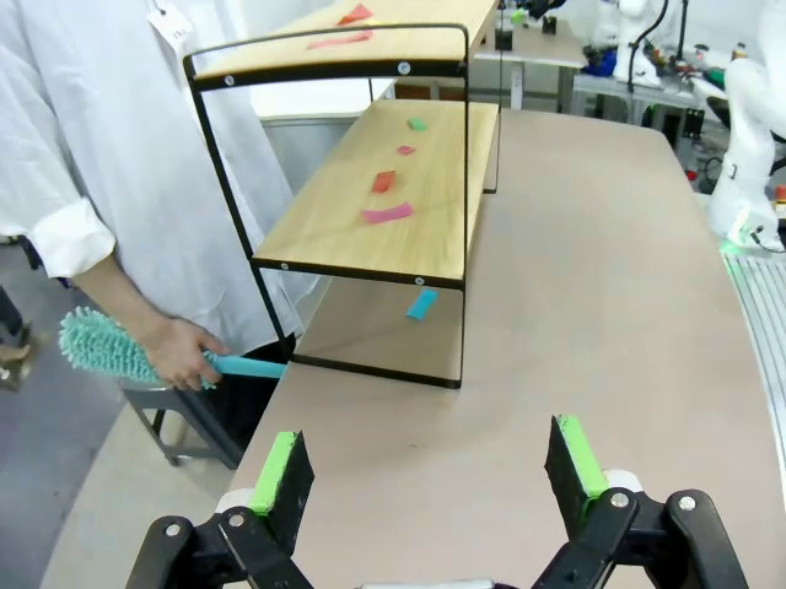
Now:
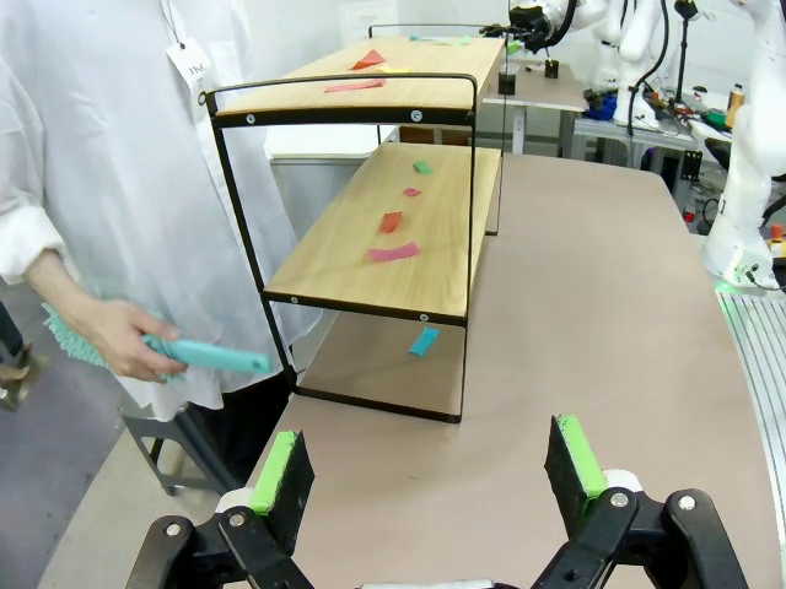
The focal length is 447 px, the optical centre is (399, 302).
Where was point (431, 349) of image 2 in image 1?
[429, 312]
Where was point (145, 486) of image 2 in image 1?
[149, 458]
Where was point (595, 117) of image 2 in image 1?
[594, 73]
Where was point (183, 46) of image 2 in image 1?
[164, 12]
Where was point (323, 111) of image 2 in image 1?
[305, 67]
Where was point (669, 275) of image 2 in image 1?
[673, 234]
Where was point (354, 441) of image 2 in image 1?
[351, 409]
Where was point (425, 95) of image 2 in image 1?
[413, 46]
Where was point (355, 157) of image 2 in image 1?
[348, 116]
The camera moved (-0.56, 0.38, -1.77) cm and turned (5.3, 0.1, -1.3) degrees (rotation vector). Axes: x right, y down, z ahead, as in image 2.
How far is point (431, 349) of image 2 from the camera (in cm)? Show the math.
Same point in image 1: (429, 312)
Lens distortion: small
Corrected for the turn = (429, 312) rotated by (-5.3, -0.1, 1.3) degrees = (428, 354)
Parallax in y = 354 - 349 = 5 px, too small to triangulate
Depth: about 57.5 cm
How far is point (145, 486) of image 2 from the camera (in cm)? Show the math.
Same point in image 1: (149, 458)
Lens distortion: too large to triangulate
Depth: about 129.0 cm
